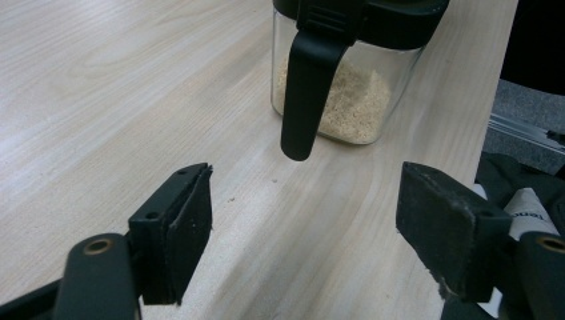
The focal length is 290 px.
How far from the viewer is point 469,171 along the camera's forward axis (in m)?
0.168

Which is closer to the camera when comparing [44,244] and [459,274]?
[459,274]

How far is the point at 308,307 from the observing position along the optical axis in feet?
0.398

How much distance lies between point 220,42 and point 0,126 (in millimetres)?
152

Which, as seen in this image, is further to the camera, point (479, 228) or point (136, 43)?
point (136, 43)

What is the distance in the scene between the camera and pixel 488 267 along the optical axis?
6.6cm

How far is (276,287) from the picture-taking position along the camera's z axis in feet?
0.411

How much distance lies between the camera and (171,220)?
2.65 inches

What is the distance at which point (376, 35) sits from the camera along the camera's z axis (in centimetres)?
11.2

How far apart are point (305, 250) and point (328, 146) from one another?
0.215 ft

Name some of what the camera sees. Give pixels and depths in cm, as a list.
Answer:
- jar [347,100]: 14.8 cm
- tabletop [100,100]: 18.6 cm

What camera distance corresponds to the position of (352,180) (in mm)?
160

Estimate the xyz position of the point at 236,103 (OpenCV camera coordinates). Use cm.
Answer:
(-3.0, -3.8, 19.1)

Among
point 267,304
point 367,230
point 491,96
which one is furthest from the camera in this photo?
point 491,96

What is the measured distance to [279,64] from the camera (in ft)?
0.505

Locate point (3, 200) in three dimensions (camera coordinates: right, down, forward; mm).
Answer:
(-138, 20, 142)

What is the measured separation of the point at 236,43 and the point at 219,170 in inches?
4.84

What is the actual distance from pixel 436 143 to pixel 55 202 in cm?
21.4
